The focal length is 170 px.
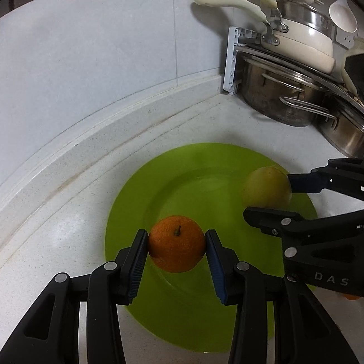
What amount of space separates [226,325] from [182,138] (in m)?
0.24

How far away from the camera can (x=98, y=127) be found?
0.20 meters

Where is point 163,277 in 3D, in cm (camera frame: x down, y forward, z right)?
(8.0, 12.8, -1.5)

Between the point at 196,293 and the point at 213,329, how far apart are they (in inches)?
1.37

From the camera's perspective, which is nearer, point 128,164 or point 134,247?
point 134,247

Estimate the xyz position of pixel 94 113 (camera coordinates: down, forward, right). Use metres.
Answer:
(-0.092, 0.193, -0.114)

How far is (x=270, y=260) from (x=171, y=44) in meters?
0.31

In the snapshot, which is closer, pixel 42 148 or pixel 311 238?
pixel 311 238

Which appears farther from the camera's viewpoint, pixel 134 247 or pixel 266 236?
pixel 266 236

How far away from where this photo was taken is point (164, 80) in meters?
0.25

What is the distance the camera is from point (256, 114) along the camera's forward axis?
303mm

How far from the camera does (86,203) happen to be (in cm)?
18.1

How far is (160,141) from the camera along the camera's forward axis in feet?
0.81

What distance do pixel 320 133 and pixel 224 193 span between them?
1.020 ft

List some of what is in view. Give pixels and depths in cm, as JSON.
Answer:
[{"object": "green plate", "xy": [133, 202], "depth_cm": 16.3}, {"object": "desk", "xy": [72, 196], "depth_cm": 18.7}]

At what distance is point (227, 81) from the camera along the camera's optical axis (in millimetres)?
316

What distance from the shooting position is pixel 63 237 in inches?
6.01

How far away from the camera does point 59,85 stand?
0.13 metres
